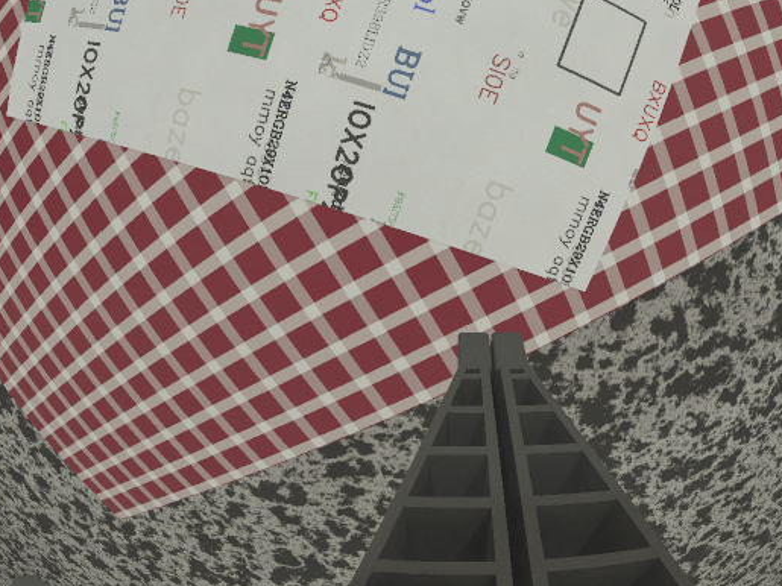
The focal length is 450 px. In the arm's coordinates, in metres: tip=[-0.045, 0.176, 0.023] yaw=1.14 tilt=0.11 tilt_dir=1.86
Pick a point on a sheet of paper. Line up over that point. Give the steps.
Sheet of paper: at (378, 64)
Going straight down, the gripper lands at: (469, 290)
Offset right in the picture ≈ -0.033 m
Offset up in the picture ≈ 0.089 m
Picture right, in the arm's axes = (cos(yaw), sin(yaw)) = (cos(1.14), sin(1.14)) = (0.418, 0.909)
Picture up, in the arm's axes = (-sin(yaw), cos(yaw)) = (-0.909, 0.418)
Move = offset right * picture right + offset up * picture up = -0.033 * (0.418, 0.909) + 0.089 * (-0.909, 0.418) = (-0.095, 0.007) m
Goal = tip + move = (-0.045, 0.176) + (-0.095, 0.007) = (-0.140, 0.183) m
Length of the move = sqrt((-0.095)^2 + 0.007^2) = 0.095 m
Lined up before moving (within 0.02 m)? 0.095 >= 0.02, so no
